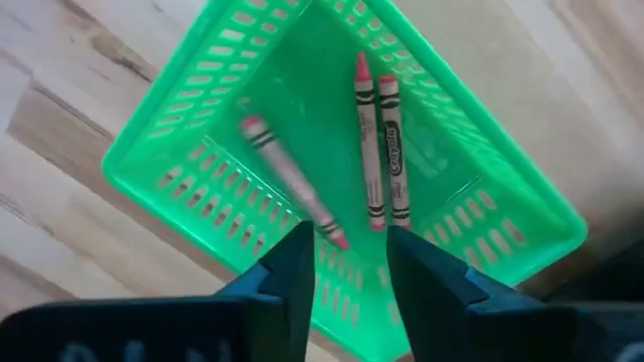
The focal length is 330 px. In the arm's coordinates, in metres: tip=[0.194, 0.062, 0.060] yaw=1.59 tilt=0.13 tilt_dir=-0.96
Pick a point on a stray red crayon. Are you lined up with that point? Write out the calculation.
Stray red crayon: at (258, 134)
Where the gripper would land: (362, 167)
Error right in the picture ≈ -0.053 m
Error up in the picture ≈ 0.015 m
Picture right, in the arm's axes = (cos(yaw), sin(yaw)) = (cos(1.59), sin(1.59)) = (-0.019, 1.000)
Picture up, in the arm's axes = (-sin(yaw), cos(yaw)) = (-1.000, -0.019)
Move = error right × picture right + error up × picture up = -0.053 × (-0.019, 1.000) + 0.015 × (-1.000, -0.019) = (-0.014, -0.053) m
New position = tip + move = (0.194, 0.062) + (-0.014, -0.053) = (0.180, 0.009) m
Distance to move = √((-0.014)² + (-0.053)²) = 0.055 m
Lined up (within 0.02 m)? 0.055 ≥ 0.02, so no
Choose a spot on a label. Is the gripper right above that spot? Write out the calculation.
Label: at (392, 130)
Where the gripper would land: (362, 167)
Error right in the picture ≈ 0.014 m
Error up in the picture ≈ 0.019 m
Picture right, in the arm's axes = (cos(yaw), sin(yaw)) = (cos(1.59), sin(1.59)) = (-0.019, 1.000)
Picture up, in the arm's axes = (-sin(yaw), cos(yaw)) = (-1.000, -0.019)
Move = error right × picture right + error up × picture up = 0.014 × (-0.019, 1.000) + 0.019 × (-1.000, -0.019) = (-0.019, 0.014) m
New position = tip + move = (0.194, 0.062) + (-0.019, 0.014) = (0.175, 0.076) m
Distance to move = √((-0.019)² + 0.014²) = 0.024 m
Lined up (within 0.02 m)? 0.024 ≥ 0.02, so no
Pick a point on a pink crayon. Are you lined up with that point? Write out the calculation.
Pink crayon: at (365, 92)
Where the gripper would land: (362, 167)
Error right in the picture ≈ 0.000 m
Error up in the picture ≈ 0.037 m
Picture right, in the arm's axes = (cos(yaw), sin(yaw)) = (cos(1.59), sin(1.59)) = (-0.019, 1.000)
Picture up, in the arm's axes = (-sin(yaw), cos(yaw)) = (-1.000, -0.019)
Move = error right × picture right + error up × picture up = 0.000 × (-0.019, 1.000) + 0.037 × (-1.000, -0.019) = (-0.037, -0.001) m
New position = tip + move = (0.194, 0.062) + (-0.037, -0.001) = (0.157, 0.061) m
Distance to move = √((-0.037)² + (-0.001)²) = 0.037 m
Lined up (within 0.02 m)? 0.037 ≥ 0.02, so no
